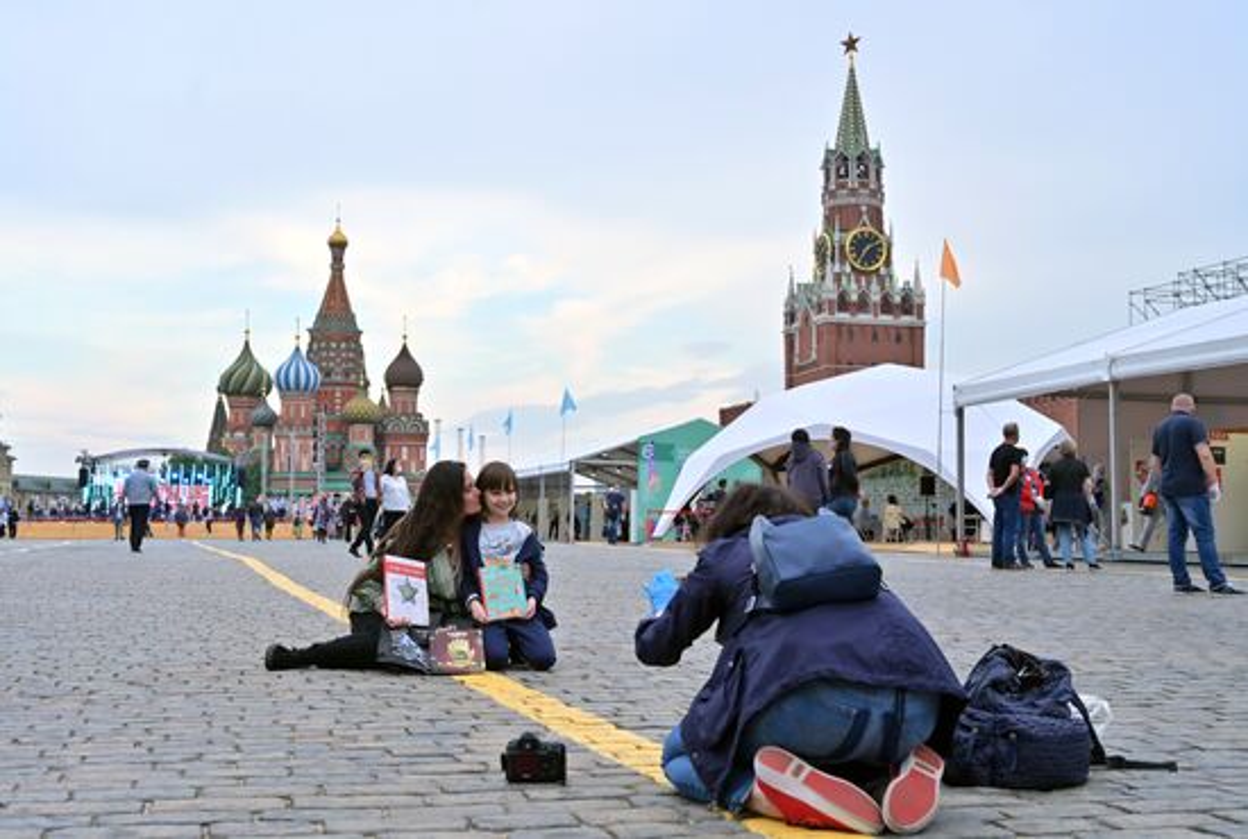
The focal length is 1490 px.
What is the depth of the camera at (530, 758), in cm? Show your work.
Opposite edges: (500, 758), (567, 758)
Real size ≈ 19.4 cm
Apparent size = 567 - 500 = 67 px
Depth = focal length × real size / apparent size = 1490 × 19.4 / 67 = 431.4 cm
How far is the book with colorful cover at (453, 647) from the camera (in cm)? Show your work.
Opposite edges: (427, 650), (484, 650)
Real size ≈ 27.2 cm
Apparent size = 484 - 427 = 57 px
Depth = focal length × real size / apparent size = 1490 × 27.2 / 57 = 711.0 cm
